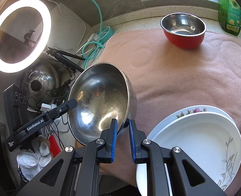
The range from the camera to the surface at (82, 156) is 2.6 inches.
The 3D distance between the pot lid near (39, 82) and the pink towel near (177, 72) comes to 24.4 inches.
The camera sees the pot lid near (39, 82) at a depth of 16.2 inches.
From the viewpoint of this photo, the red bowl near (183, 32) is 6.8 inches away.
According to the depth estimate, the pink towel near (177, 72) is 7.0 inches from the camera.
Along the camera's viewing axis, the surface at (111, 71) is 6.7 inches out.
